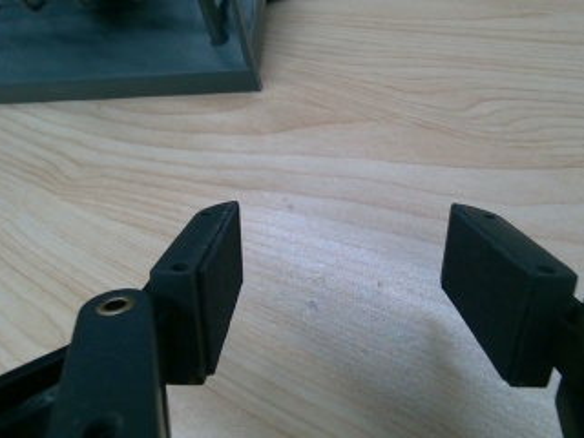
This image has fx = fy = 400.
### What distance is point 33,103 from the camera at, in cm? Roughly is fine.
I'd say 23 cm.

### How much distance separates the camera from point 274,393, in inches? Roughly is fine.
Around 5 in.

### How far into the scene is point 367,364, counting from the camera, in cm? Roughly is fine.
12 cm.

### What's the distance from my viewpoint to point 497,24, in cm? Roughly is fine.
Estimated at 19 cm.

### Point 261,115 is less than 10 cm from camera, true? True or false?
false

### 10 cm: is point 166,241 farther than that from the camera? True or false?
true

